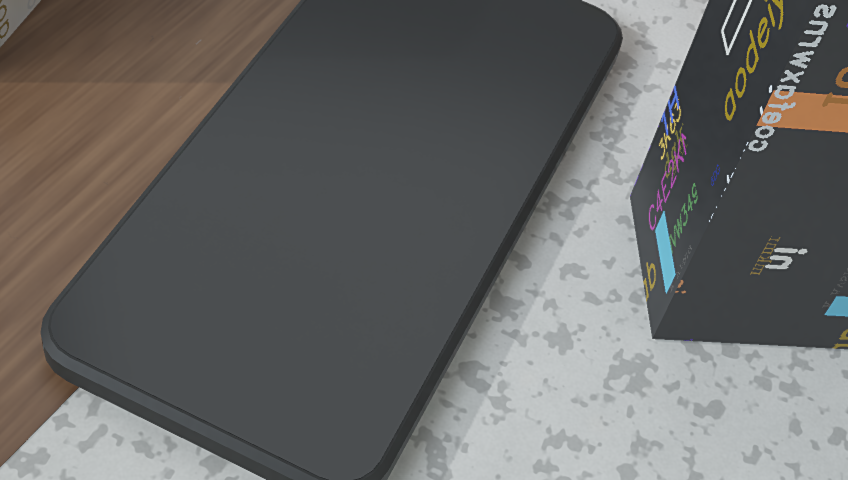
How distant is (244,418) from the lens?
0.25 metres

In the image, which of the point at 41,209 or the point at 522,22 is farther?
the point at 522,22

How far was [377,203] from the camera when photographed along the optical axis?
0.924ft

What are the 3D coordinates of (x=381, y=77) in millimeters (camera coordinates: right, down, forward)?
(-10, -37, 305)

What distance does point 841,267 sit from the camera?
0.26m

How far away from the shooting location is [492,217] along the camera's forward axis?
0.28 m

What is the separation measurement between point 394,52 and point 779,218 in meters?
0.10

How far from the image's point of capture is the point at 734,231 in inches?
9.86

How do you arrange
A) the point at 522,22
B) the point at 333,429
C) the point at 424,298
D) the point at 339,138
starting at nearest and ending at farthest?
the point at 333,429
the point at 424,298
the point at 339,138
the point at 522,22

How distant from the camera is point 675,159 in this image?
0.27 m

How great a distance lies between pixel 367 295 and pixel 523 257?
0.04 meters

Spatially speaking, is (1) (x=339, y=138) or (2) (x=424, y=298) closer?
(2) (x=424, y=298)

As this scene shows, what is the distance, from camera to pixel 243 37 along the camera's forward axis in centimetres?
31.8

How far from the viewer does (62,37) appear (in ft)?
1.02

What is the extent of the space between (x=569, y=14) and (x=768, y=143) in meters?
0.11

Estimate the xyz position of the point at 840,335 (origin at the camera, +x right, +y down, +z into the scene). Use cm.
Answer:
(8.8, 2.0, 28.0)

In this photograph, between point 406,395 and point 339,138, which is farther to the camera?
point 339,138

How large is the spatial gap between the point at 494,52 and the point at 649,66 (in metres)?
0.04

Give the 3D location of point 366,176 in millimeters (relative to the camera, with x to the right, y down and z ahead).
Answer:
(-12, -14, 286)

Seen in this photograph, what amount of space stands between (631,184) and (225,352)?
0.348ft

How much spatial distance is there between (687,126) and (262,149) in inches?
3.55

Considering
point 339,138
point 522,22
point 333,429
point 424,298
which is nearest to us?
point 333,429

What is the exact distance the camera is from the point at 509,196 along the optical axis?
0.944 ft
